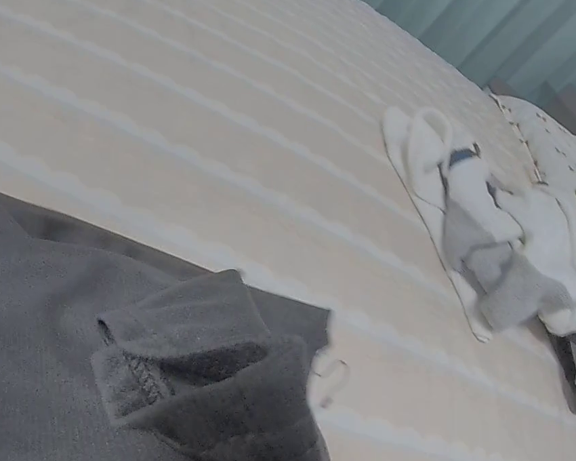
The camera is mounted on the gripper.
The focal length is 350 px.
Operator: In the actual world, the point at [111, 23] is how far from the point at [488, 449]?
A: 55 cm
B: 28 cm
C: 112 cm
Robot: A
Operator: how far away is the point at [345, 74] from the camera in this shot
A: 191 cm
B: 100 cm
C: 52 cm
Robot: C
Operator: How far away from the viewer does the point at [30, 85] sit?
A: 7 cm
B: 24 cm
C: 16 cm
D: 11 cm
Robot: B
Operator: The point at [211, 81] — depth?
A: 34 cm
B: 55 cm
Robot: A
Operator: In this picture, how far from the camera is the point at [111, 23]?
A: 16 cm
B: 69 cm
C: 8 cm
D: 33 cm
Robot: D
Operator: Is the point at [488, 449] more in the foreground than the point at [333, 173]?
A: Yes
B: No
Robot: A
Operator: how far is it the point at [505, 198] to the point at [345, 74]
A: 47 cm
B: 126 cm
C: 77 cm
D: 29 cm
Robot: D
